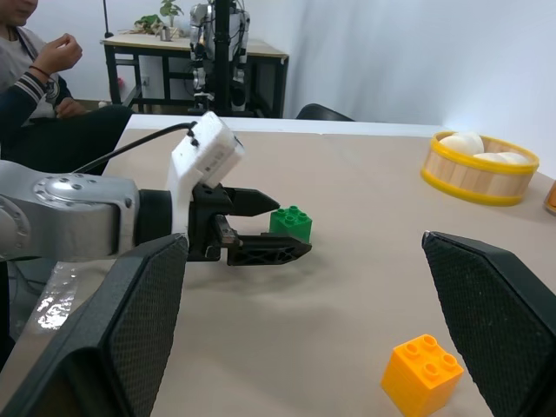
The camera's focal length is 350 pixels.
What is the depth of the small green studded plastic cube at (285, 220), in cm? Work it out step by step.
Real size ≈ 3.8 cm
Edge pixels: (271, 216), (310, 227)
Size in the image = √((310 - 271)² + (227 - 216)²) = 41 px
Distance = focal length · real size / size in the image = 350 · 3.8 / 41 = 32.4 cm
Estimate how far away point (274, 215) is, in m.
0.332
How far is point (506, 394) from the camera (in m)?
0.067
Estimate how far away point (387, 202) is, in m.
0.481
